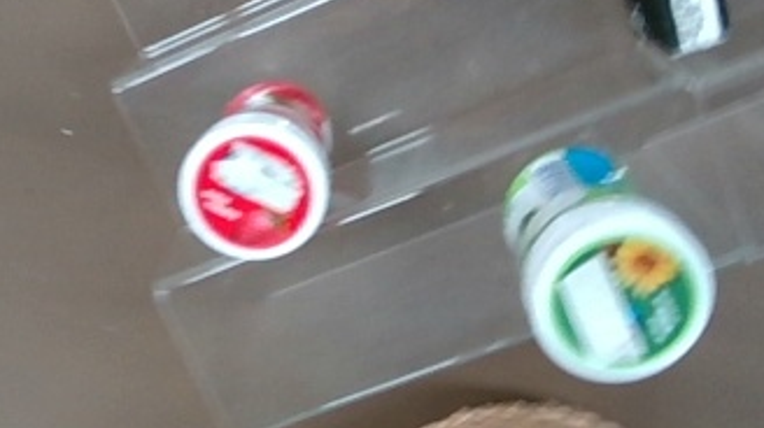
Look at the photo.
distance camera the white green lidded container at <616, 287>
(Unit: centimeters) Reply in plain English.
27.0 centimetres from the camera.
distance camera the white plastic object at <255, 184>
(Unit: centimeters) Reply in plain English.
Around 33.3 centimetres.
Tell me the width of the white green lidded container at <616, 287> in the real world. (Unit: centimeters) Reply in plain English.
Roughly 5.3 centimetres.
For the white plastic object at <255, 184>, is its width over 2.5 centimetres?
yes
